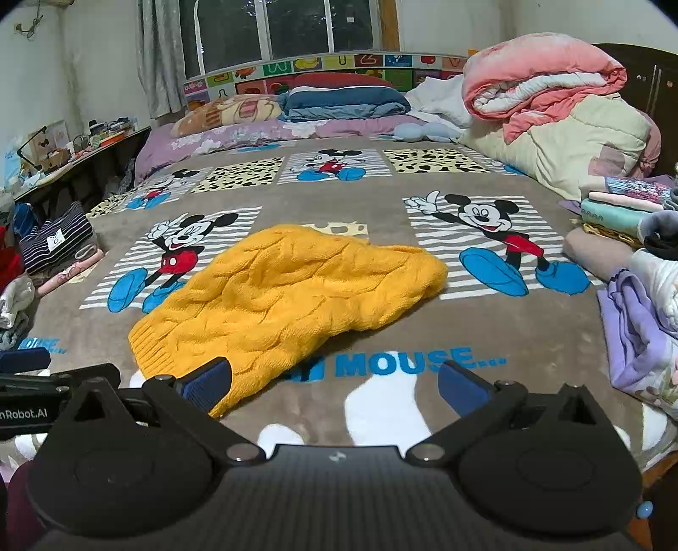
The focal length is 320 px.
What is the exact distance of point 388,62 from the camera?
148.0 cm

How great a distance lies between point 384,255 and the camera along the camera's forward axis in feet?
1.251

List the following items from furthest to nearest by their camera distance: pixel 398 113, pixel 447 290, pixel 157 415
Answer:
pixel 398 113 > pixel 447 290 > pixel 157 415

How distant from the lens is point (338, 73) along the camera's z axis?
1.524 m

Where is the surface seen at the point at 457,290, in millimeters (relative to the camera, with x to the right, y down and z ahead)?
(165, 7, 405)

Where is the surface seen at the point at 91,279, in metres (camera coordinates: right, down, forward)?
(-0.519, -0.013, 0.524)

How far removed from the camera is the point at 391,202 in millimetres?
649

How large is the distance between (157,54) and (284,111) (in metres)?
1.032

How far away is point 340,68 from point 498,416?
193.9 centimetres

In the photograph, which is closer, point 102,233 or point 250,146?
point 102,233

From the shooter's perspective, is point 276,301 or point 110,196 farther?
point 110,196

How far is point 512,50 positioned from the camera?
69.8 centimetres

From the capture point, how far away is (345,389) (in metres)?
0.306

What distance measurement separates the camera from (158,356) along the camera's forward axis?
33.1 centimetres

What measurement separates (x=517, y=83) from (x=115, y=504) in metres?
1.137

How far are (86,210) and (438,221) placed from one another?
2.429 m

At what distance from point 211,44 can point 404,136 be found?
1406 mm

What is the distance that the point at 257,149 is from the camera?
1225mm

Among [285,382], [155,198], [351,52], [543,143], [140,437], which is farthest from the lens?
[351,52]

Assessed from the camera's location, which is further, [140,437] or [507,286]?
[507,286]

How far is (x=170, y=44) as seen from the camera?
51.01 inches

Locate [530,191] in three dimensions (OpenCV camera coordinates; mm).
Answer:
(492, -238, 660)

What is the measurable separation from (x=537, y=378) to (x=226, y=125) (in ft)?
5.223
